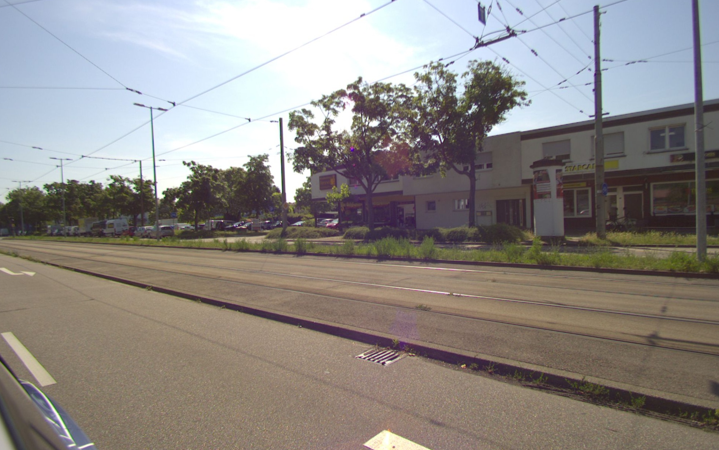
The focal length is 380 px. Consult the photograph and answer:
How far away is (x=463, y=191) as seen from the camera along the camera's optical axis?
29.7 m

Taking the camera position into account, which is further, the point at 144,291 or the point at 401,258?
the point at 401,258

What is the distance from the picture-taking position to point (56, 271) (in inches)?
572

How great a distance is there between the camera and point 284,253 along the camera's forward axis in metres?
16.7

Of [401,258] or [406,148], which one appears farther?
[406,148]

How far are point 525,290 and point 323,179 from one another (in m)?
33.8

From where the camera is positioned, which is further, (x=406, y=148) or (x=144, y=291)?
(x=406, y=148)

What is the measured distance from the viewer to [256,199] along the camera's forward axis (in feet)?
161

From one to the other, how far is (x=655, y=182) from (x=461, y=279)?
21.9m

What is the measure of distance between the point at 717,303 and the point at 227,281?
9.86 meters

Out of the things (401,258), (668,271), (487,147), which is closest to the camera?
(668,271)

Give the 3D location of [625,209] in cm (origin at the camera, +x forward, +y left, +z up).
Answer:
(2535, -1770, 101)

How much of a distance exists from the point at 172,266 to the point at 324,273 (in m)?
7.09

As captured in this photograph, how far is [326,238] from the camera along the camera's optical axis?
30.1 metres

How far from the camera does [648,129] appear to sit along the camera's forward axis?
22.3m

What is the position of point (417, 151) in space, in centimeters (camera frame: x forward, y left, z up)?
(2572, -390, 486)

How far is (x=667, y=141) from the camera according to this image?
27.0m

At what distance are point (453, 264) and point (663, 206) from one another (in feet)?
65.7

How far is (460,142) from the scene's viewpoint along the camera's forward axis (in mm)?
21539

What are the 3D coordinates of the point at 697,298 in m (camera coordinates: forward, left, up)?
(6.22, -5.51, -1.16)

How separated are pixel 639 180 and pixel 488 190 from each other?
9620 mm

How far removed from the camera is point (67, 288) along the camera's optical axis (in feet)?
32.7

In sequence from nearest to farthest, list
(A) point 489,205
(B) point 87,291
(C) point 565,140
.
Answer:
(B) point 87,291, (C) point 565,140, (A) point 489,205
